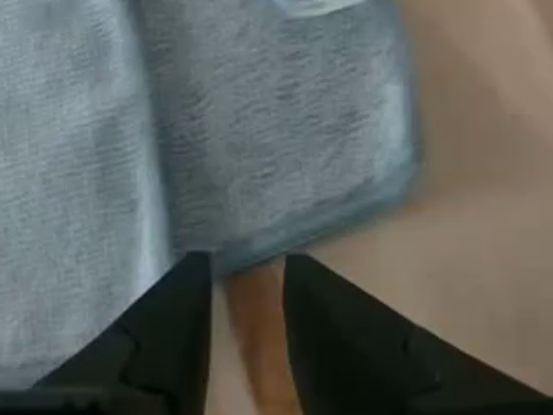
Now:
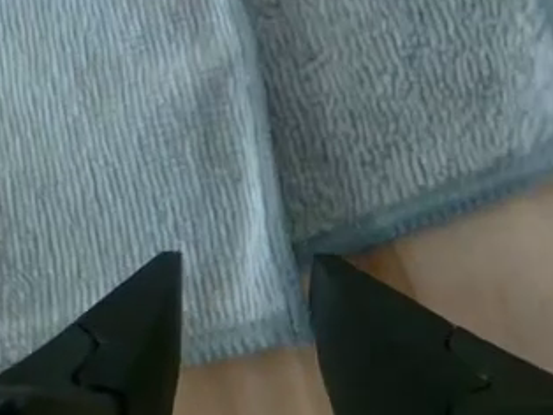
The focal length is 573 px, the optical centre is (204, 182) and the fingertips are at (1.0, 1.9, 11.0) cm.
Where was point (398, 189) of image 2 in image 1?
[273, 214]
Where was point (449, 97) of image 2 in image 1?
[317, 132]
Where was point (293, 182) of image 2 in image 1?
[181, 209]
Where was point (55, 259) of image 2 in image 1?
out of view
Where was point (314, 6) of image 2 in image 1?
[201, 52]
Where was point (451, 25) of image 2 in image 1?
[318, 68]
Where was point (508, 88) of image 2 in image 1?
[365, 123]
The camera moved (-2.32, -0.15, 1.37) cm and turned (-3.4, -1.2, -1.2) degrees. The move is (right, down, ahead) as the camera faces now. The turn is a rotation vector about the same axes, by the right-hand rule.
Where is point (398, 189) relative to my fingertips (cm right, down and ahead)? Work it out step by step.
Match in image 1: (273, 214)
Lens distortion: small
Without the rotation = (273, 214) rotated by (3.4, 1.2, 1.2) degrees = (285, 182)
Shift in x = 285 - 398 = -113 px
Pixels from centre = 285 - 204 = 81 px
Depth = (focal length * move right - pixels from centre * move ahead) / shift = (573 * (-2.32) - 81 * 1.37) / (-113) = (-1329.36 - 110.97) / (-113) = -1440.33 / (-113) = 12.7 cm
Right of the camera = (x - centre x) * depth / focal length = (398 - 204) * 12.7 / 573 = 4.3 cm
Down from the camera = (y - centre y) * depth / focal length = (189 - 182) * 12.7 / 573 = 0.2 cm
From the fingertips = (right, down, depth) - fingertips = (4.3, 0.2, 12.7) - (1.0, 1.9, 11.0) = (3.3, -1.7, 1.7) cm
Would the fingertips close on that exact spot? no
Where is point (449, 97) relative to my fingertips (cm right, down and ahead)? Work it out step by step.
Match in image 1: (317, 132)
Lens distortion: small
Without the rotation = (317, 132) rotated by (3.4, 1.2, 1.2) degrees = (332, 100)
Shift in x = 332 - 449 = -117 px
Pixels from centre = 332 - 204 = 128 px
Depth = (focal length * move right - pixels from centre * move ahead) / shift = (573 * (-2.32) - 128 * 1.37) / (-117) = (-1329.36 - 175.36) / (-117) = -1504.72 / (-117) = 12.9 cm
Right of the camera = (x - centre x) * depth / focal length = (449 - 204) * 12.9 / 573 = 5.5 cm
Down from the camera = (y - centre y) * depth / focal length = (97 - 182) * 12.9 / 573 = -1.9 cm
From the fingertips = (right, down, depth) - fingertips = (5.5, -1.9, 12.9) - (1.0, 1.9, 11.0) = (4.5, -3.8, 1.9) cm
Would the fingertips close on that exact spot? no
